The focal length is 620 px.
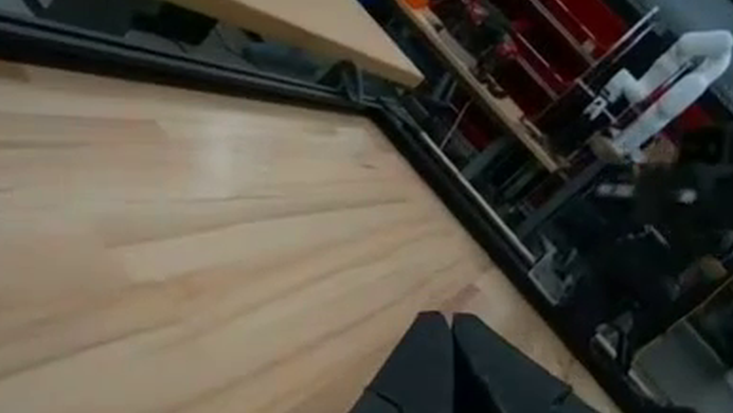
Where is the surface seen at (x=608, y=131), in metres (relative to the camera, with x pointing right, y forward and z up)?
(1.206, 3.000, 0.371)

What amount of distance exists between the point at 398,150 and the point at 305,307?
1.485 ft

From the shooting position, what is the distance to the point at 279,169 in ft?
1.673

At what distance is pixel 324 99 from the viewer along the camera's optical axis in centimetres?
68.5

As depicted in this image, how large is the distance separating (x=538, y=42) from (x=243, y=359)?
4524mm

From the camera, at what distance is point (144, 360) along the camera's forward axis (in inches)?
10.66

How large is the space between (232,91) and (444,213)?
1.015ft

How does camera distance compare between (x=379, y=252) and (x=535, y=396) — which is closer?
(x=535, y=396)

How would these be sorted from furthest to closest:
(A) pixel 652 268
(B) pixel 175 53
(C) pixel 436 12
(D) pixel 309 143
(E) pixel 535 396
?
(C) pixel 436 12, (A) pixel 652 268, (D) pixel 309 143, (B) pixel 175 53, (E) pixel 535 396

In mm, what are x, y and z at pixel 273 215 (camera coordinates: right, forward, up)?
(-66, 448, -7)

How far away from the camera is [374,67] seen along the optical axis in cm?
93.3

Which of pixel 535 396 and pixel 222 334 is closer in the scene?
pixel 535 396

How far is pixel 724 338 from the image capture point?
4.500 metres

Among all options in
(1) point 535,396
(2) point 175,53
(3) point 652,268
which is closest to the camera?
(1) point 535,396

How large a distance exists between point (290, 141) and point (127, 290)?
297 millimetres

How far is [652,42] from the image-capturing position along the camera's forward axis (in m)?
4.276

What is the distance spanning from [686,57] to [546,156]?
2.551 ft

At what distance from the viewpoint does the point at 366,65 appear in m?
0.913

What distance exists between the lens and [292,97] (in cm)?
64.3

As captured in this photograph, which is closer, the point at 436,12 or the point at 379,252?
the point at 379,252

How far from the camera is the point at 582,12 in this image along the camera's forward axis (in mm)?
4366

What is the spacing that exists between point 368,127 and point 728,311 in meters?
4.759

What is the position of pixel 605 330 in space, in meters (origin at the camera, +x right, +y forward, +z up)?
(0.296, 0.736, -0.154)
